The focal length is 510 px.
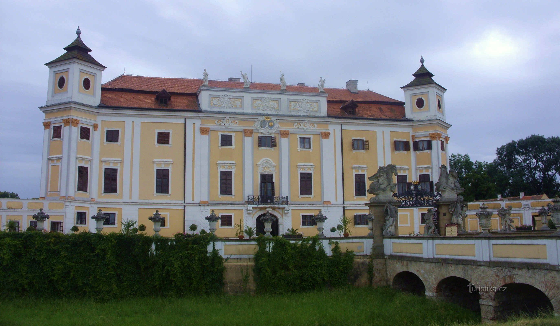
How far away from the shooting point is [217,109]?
121ft

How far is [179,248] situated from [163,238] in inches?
33.5

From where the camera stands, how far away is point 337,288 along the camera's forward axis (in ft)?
73.7

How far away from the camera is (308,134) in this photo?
3831 cm

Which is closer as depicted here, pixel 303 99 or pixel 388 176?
pixel 388 176

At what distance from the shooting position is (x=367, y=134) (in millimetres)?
39406

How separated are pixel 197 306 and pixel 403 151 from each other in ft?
79.7

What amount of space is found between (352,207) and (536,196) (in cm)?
1724

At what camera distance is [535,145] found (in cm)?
5800

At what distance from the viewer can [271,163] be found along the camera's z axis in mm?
37375

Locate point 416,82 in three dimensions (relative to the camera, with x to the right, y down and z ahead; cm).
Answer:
(1096, -644, 4066)

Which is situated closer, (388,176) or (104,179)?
(388,176)

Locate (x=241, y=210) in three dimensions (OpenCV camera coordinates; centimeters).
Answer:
(-275, 336, 3600)

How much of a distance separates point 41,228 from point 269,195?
1729 cm

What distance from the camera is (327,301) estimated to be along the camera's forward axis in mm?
20234

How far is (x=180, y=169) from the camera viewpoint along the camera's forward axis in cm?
3584

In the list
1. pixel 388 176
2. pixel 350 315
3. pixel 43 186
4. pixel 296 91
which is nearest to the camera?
pixel 350 315

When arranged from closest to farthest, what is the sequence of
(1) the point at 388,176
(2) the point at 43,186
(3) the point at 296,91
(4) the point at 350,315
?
1. (4) the point at 350,315
2. (1) the point at 388,176
3. (2) the point at 43,186
4. (3) the point at 296,91

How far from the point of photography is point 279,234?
3631 centimetres

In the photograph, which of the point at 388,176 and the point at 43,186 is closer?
the point at 388,176

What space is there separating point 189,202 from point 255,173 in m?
5.22

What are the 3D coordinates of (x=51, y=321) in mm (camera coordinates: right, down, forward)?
(-8259, 5735, 18328)

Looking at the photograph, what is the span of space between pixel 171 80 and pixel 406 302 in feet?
91.5
